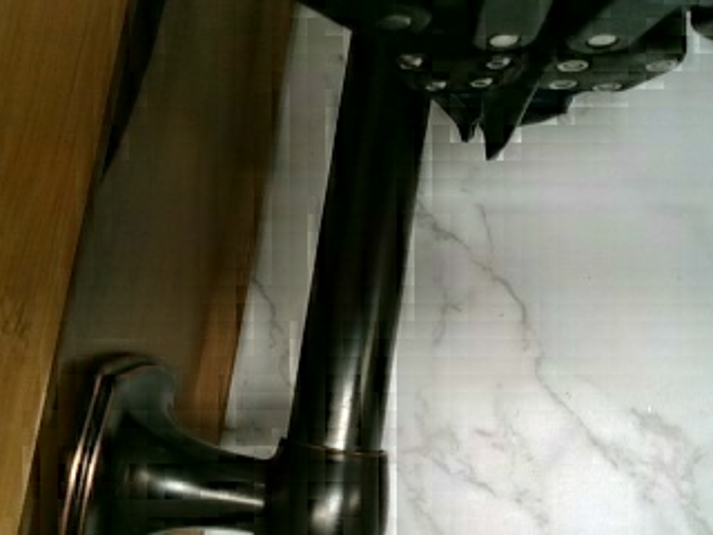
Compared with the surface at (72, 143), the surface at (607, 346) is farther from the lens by 11.5 cm.
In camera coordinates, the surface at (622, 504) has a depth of 22.2 cm.
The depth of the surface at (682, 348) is 22.6 cm.
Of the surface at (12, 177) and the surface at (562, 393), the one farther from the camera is the surface at (562, 393).
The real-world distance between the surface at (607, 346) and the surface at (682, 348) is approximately 2.4 cm.
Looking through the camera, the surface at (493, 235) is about 23.4 cm away.
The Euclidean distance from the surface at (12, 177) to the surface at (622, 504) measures 20.0 cm.
